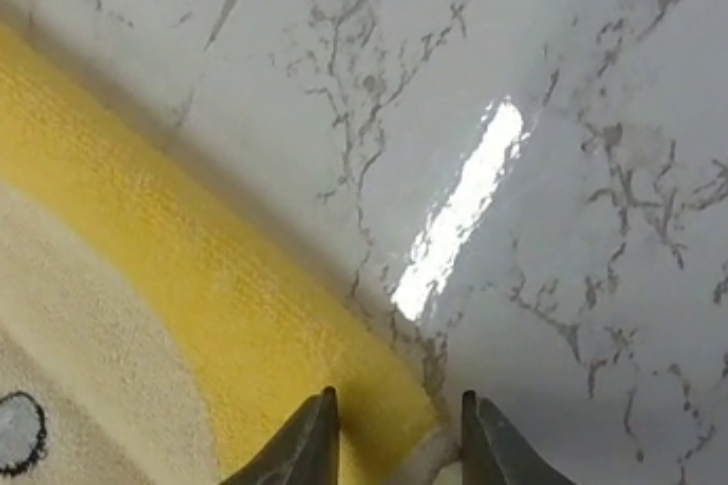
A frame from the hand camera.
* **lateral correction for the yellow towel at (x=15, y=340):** left
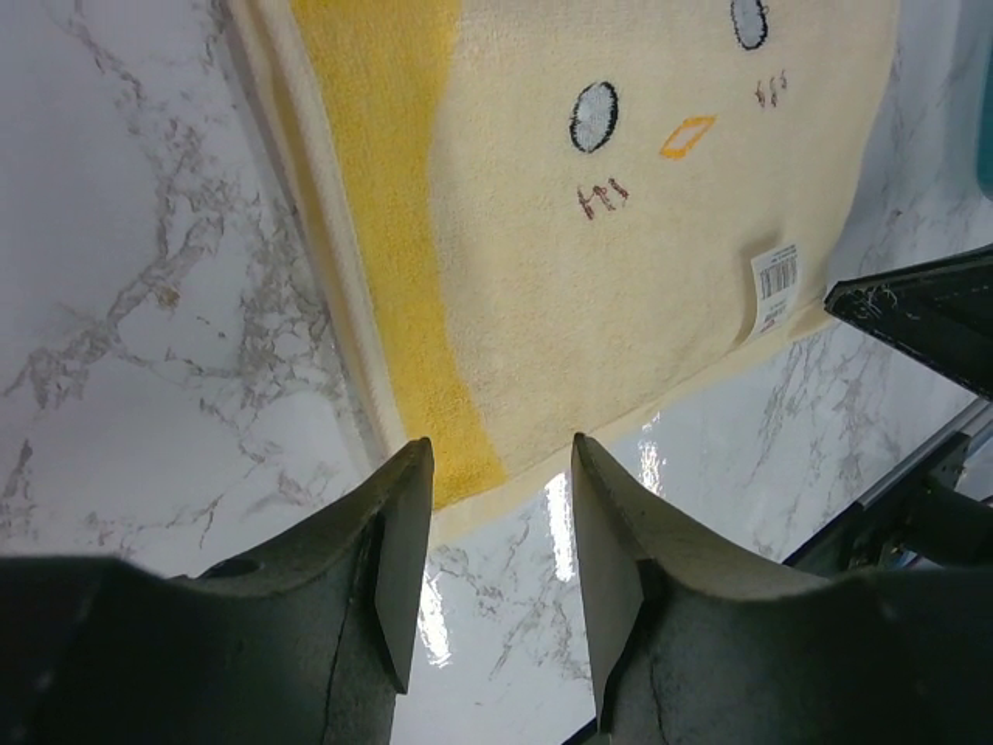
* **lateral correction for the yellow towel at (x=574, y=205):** right
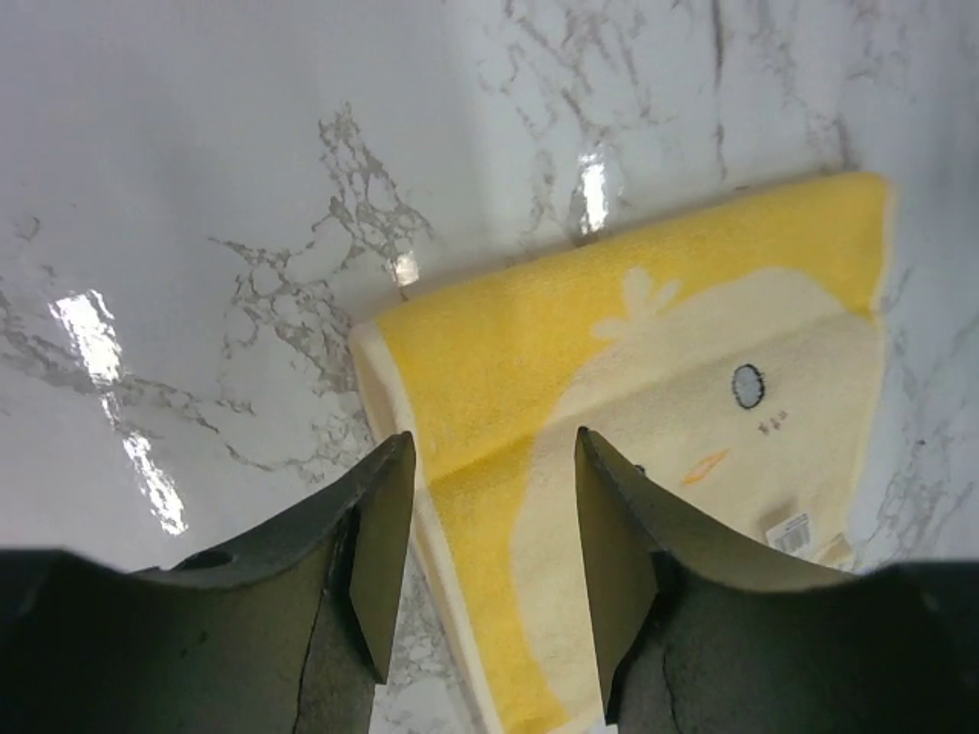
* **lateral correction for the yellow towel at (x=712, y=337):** right
